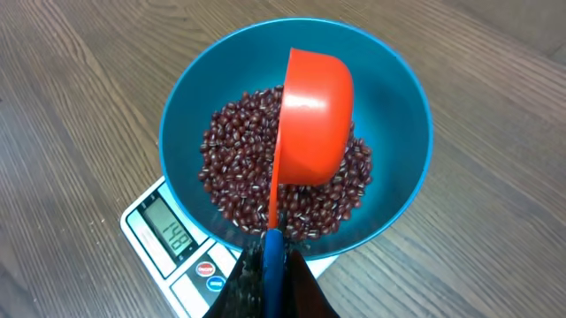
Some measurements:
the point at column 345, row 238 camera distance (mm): 177
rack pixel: Rack not visible.
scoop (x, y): column 309, row 124
